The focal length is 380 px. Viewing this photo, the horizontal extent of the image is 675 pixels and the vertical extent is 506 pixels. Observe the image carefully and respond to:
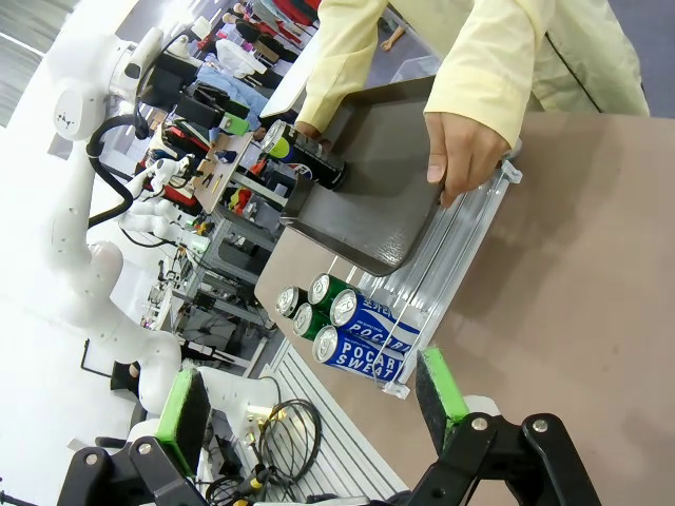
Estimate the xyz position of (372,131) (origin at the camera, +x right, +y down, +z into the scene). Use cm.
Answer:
(5.9, -21.6, 60.9)

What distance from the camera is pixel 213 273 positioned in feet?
9.85

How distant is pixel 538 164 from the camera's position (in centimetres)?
50.5

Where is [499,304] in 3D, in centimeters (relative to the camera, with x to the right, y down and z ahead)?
(21.5, 5.7, 47.4)

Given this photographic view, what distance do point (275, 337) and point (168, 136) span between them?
9.016 ft

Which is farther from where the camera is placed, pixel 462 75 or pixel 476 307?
pixel 476 307

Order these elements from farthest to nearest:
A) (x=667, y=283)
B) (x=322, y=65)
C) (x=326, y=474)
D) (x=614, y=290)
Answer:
(x=326, y=474), (x=322, y=65), (x=614, y=290), (x=667, y=283)

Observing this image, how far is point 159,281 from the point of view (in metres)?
2.90

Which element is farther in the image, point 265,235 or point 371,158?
point 265,235

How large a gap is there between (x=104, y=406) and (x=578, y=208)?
153.15 inches

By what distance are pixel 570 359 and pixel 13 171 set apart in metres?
4.55

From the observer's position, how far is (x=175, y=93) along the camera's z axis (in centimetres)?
46.8

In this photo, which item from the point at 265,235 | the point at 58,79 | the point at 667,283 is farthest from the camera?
the point at 265,235

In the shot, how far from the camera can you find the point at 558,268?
42.2 cm

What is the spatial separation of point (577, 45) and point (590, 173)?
0.714 ft

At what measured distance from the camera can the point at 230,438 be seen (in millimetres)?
1161

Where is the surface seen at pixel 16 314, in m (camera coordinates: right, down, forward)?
(-3.055, 0.509, 2.693)

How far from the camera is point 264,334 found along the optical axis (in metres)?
2.98

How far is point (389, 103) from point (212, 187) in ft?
7.20

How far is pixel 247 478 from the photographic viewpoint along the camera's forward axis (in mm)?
1000

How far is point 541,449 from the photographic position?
81 millimetres

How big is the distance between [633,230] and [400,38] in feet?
12.63

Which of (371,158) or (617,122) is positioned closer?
(617,122)
